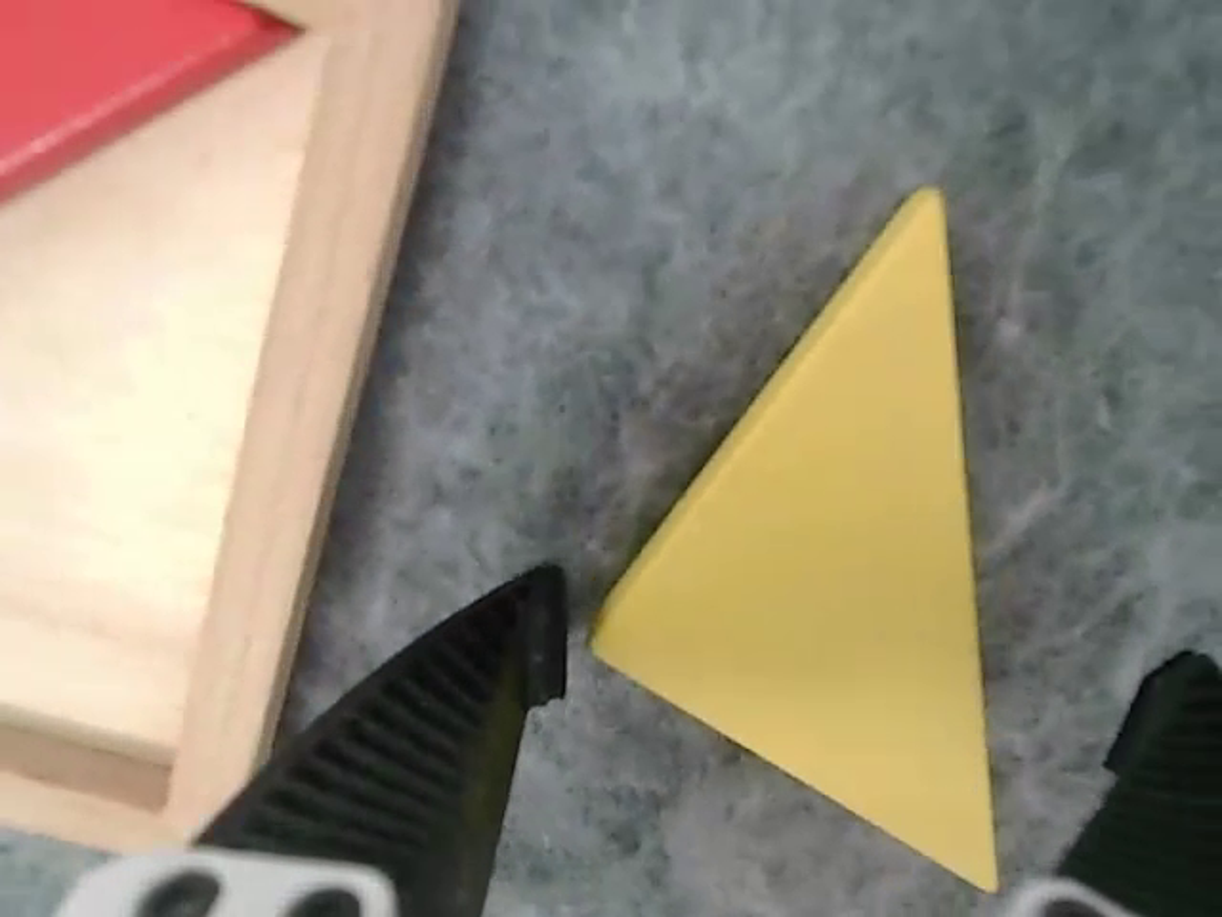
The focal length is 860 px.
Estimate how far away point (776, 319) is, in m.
0.107
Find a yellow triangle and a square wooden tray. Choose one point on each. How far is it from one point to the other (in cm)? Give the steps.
Yellow triangle: at (795, 606), depth ≈ 11.3 cm
Square wooden tray: at (193, 277), depth ≈ 10.4 cm
Difference across the image ≈ 8.5 cm
Depth difference = 11.3 - 10.4 = 0.9 cm
Distance = sqrt(difference across the image^2 + depth difference^2) = sqrt(8.5^2 + 0.9^2) = 8.5 cm
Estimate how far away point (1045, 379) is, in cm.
10.9
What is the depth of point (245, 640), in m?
0.115
